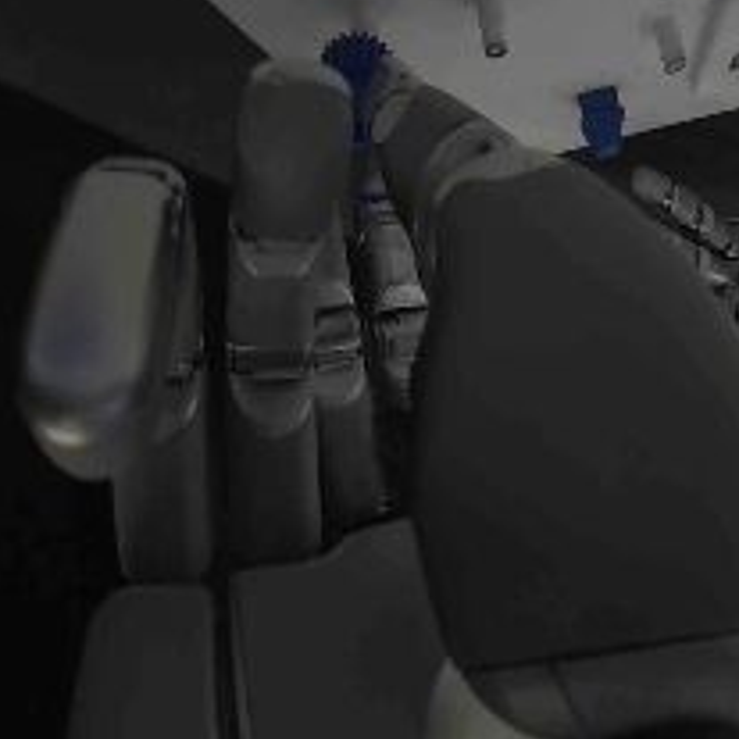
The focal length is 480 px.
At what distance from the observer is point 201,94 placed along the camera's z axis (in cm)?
17.0

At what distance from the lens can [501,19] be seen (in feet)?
0.396

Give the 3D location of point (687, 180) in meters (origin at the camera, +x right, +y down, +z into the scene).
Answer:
(0.252, -0.113, 0.310)

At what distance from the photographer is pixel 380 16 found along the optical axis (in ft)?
0.432

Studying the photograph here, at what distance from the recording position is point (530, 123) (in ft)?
0.679

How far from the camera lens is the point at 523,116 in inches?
7.86

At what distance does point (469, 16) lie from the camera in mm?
134

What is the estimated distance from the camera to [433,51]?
15.1cm

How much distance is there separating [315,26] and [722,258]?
0.282m

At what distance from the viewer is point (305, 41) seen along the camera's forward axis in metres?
0.140

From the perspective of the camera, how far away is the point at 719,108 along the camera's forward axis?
197mm

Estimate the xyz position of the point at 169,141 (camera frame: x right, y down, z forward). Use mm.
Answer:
(-93, -77, 200)

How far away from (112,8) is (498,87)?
5.76 inches

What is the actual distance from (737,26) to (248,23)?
0.576 ft

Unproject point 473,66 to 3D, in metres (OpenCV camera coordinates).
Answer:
(0.037, -0.091, 0.160)
